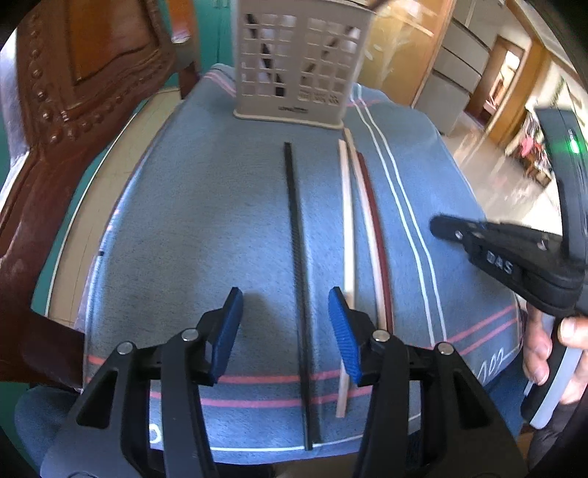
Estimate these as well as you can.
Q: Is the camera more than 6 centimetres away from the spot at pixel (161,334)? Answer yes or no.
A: yes
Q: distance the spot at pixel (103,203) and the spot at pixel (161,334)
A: 82.9 centimetres
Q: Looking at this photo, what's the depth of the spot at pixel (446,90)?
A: 107.0 centimetres
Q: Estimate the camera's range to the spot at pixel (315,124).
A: 24.2 centimetres
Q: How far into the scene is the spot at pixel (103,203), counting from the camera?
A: 64.0 centimetres
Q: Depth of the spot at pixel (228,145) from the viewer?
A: 20.4 centimetres
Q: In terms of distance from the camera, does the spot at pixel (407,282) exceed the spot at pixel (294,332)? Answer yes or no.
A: yes
